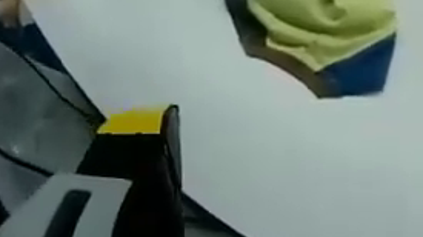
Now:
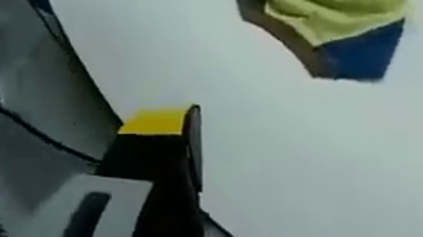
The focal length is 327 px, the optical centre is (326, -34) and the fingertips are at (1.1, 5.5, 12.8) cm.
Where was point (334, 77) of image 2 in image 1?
[338, 95]
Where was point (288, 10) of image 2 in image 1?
[287, 41]
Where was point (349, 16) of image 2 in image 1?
[345, 38]
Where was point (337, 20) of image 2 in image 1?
[334, 44]
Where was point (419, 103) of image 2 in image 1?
out of view
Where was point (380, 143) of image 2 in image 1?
[389, 149]
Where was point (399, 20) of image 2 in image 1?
[390, 35]
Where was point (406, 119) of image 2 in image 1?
[410, 124]
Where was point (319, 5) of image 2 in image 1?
[315, 33]
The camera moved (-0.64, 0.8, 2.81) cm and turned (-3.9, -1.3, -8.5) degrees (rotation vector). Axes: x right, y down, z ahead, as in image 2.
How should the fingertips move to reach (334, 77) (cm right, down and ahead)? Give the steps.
In image 1: (338, 95)
Lens distortion: small
With the camera's turn undone = (338, 95) rotated by (3.9, 1.3, 8.5) degrees = (328, 71)
Disparity in x = 328 - 334 = -6 px, too small to triangulate
Depth by eye ≈ 29.9 cm
Right of the camera ≈ 0.7 cm
Down from the camera ≈ 10.6 cm
From the fingertips = (right, down, depth) - fingertips = (0.7, 10.6, 29.9) - (1.1, 5.5, 12.8) = (-0.4, 5.1, 17.1) cm
Would the fingertips close on that exact spot? no
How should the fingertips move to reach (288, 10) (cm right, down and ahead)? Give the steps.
In image 1: (287, 41)
Lens distortion: small
With the camera's turn undone = (287, 41) rotated by (3.9, 1.3, 8.5) degrees = (286, 12)
Disparity in x = 286 - 288 = -2 px, too small to triangulate
Depth by eye ≈ 36.1 cm
Right of the camera = (x - centre x) · depth / focal length = (288 - 326) · 36.1 / 327 = -4.2 cm
Down from the camera = (y - centre y) · depth / focal length = (10 - (-34)) · 36.1 / 327 = 4.9 cm
From the fingertips = (right, down, depth) - fingertips = (-4.2, 4.9, 36.1) - (1.1, 5.5, 12.8) = (-5.3, -0.6, 23.3) cm
Would the fingertips close on that exact spot? no
